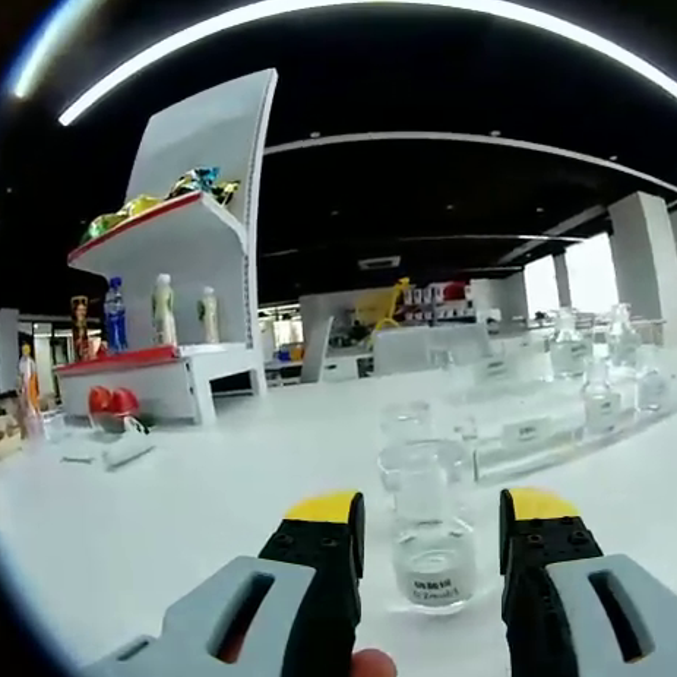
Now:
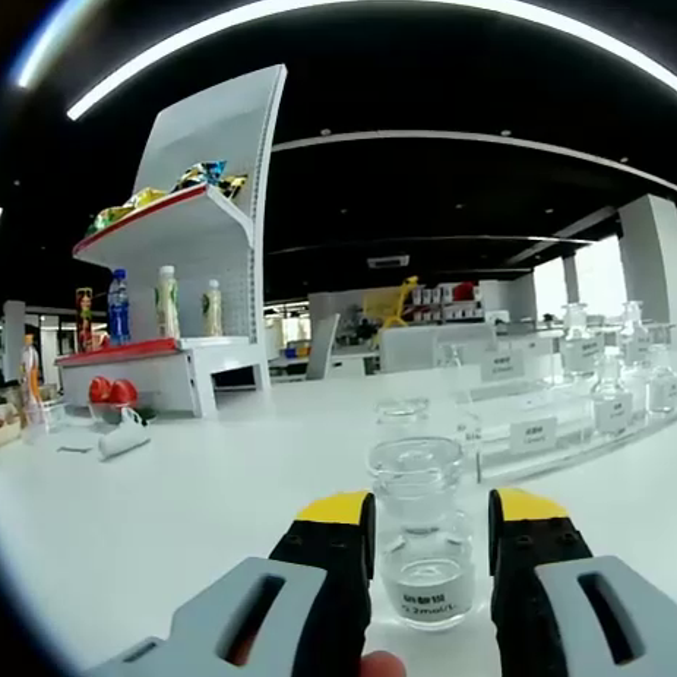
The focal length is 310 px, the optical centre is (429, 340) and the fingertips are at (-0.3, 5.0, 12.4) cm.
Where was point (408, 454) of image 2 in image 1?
[418, 455]
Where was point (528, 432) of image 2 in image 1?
[521, 431]
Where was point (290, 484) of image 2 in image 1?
[289, 485]
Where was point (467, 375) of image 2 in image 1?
[461, 378]
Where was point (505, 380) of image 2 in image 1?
[498, 382]
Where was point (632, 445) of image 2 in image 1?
[622, 442]
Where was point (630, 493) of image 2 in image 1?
[620, 487]
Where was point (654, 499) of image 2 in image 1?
[642, 492]
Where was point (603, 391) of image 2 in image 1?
[592, 391]
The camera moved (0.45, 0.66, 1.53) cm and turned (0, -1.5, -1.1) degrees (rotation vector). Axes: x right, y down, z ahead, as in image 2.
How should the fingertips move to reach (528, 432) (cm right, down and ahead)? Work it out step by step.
Same point in image 1: (521, 431)
Lens distortion: small
Corrected for the turn = (521, 431) rotated by (0, 1.5, 1.1) degrees = (528, 434)
Parallax in y = 434 − 432 = 2 px, too small to triangulate
Depth ≈ 25.6 cm
Right of the camera ≈ 8.8 cm
Down from the camera ≈ 8.1 cm
From the fingertips = (right, down, depth) − fingertips = (8.8, 8.1, 25.6) − (-0.3, 5.0, 12.4) = (9.1, 3.1, 13.2) cm
Between the fingers? no
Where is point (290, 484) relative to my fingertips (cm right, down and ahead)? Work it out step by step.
Same point in image 1: (289, 485)
Lens distortion: too large to triangulate
Depth ≈ 25.9 cm
Right of the camera ≈ -13.7 cm
Down from the camera ≈ 14.1 cm
From the fingertips = (right, down, depth) − fingertips = (-13.7, 14.1, 25.9) − (-0.3, 5.0, 12.4) = (-13.4, 9.1, 13.5) cm
Between the fingers? no
